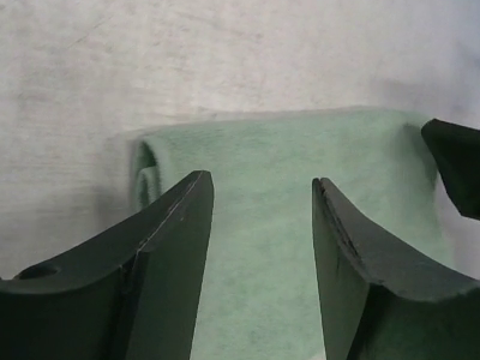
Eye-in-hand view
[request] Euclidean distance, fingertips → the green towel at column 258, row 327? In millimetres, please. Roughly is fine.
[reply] Approximately 133 millimetres
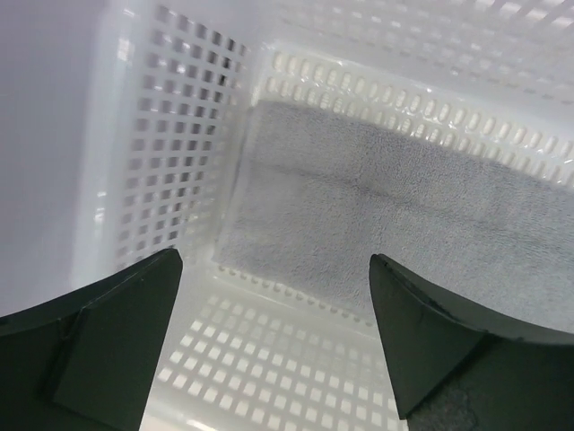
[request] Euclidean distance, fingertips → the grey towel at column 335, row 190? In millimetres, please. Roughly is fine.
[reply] Approximately 116 millimetres
